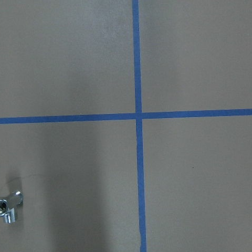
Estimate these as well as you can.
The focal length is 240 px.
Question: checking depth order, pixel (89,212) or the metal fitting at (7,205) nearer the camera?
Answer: metal fitting at (7,205)

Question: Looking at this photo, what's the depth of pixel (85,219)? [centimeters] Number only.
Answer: 38.6

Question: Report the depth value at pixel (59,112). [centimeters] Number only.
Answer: 39.1

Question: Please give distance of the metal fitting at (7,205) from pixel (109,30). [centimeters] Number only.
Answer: 30.9

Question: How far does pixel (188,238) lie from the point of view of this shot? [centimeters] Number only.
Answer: 38.8

